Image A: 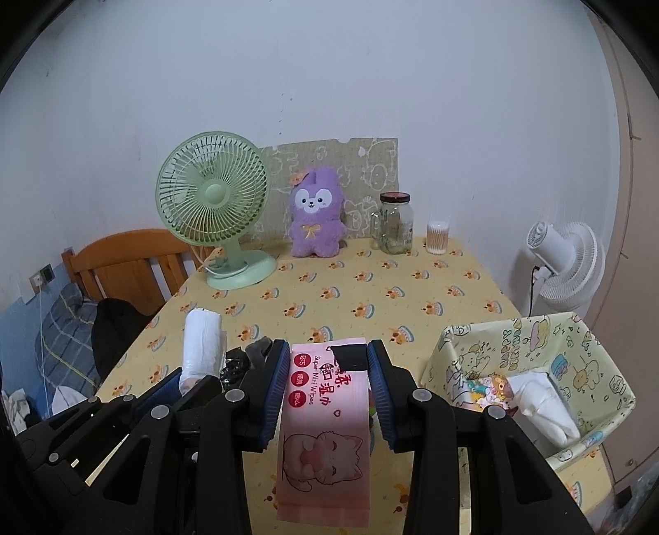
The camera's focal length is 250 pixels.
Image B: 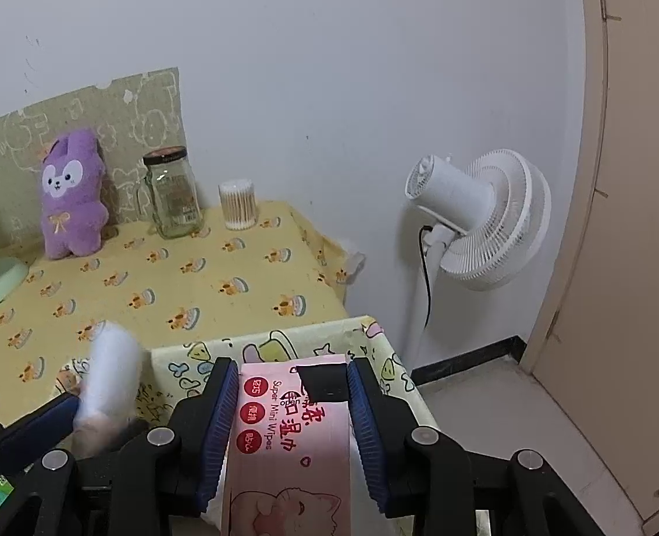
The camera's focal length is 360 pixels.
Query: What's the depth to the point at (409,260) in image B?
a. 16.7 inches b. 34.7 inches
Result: b
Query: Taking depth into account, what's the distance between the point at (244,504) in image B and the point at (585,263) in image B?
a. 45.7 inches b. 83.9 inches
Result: a
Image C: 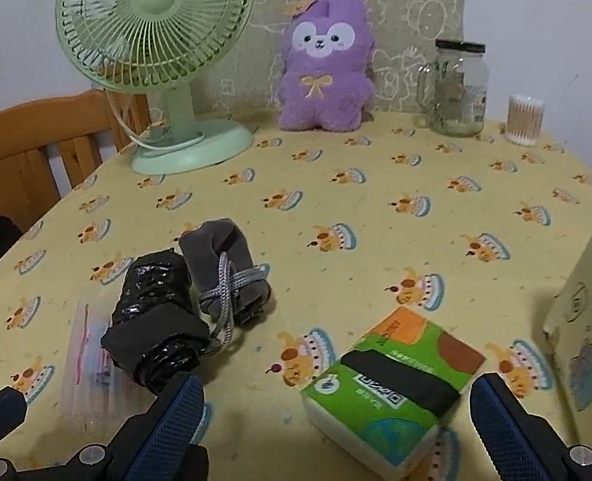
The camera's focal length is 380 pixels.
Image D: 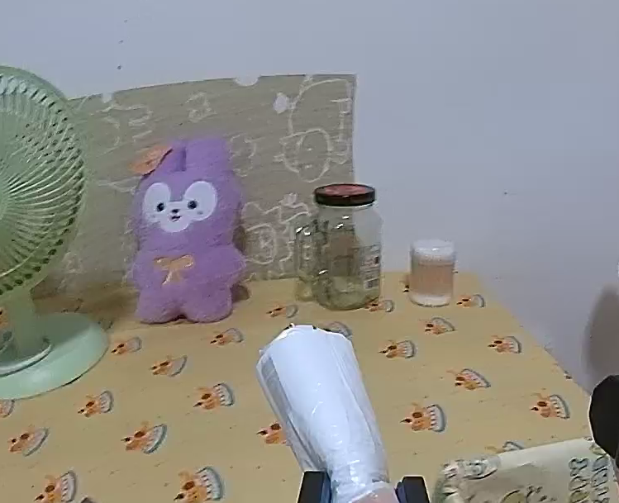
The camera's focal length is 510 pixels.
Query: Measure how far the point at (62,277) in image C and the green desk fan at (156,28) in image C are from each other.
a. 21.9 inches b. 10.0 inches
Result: b
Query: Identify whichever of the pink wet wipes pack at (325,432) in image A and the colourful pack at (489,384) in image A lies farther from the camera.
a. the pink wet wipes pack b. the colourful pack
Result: b
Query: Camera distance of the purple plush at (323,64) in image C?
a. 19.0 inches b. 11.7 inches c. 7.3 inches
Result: a
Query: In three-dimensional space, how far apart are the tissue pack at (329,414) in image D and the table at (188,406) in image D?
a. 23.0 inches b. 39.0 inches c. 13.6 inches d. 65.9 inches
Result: c
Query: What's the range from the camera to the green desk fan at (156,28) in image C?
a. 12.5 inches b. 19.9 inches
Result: a
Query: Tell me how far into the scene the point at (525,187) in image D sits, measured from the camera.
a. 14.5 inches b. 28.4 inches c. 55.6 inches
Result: b
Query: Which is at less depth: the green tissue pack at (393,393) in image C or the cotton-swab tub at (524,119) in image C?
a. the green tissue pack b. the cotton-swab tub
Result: a
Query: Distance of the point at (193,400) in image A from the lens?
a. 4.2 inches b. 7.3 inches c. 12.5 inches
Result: a
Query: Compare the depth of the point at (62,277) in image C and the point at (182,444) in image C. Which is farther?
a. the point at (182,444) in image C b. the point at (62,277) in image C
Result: b
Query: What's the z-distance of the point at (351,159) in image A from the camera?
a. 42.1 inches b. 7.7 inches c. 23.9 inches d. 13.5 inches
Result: c
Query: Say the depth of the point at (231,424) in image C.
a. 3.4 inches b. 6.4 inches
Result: b
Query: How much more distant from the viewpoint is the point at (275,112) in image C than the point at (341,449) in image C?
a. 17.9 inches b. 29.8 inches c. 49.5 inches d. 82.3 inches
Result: a
